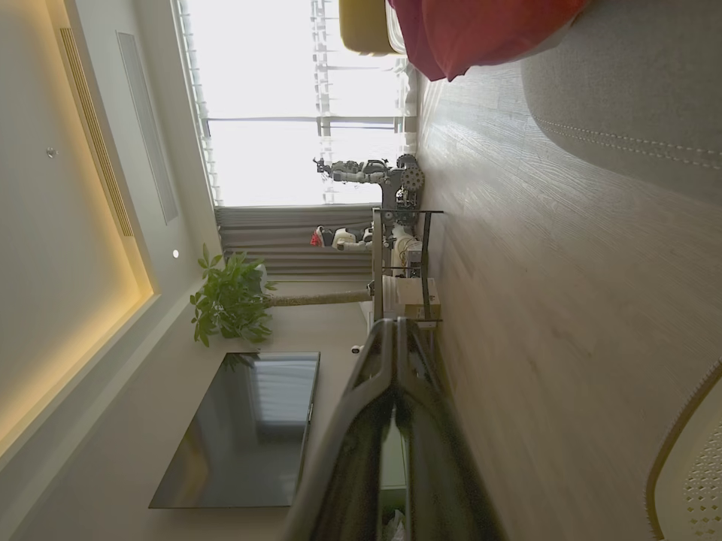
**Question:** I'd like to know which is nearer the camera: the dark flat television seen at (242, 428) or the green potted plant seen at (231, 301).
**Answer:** dark flat television

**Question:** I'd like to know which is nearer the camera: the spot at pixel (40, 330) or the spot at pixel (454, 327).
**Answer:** spot at pixel (454, 327)

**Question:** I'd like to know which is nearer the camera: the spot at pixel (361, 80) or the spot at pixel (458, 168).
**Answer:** spot at pixel (458, 168)

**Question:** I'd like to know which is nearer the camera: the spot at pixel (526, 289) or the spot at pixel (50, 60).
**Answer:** spot at pixel (526, 289)

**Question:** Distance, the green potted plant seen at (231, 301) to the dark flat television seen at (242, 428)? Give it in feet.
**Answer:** 5.1

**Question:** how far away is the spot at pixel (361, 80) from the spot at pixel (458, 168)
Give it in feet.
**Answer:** 6.7

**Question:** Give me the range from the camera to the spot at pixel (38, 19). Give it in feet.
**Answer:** 8.7

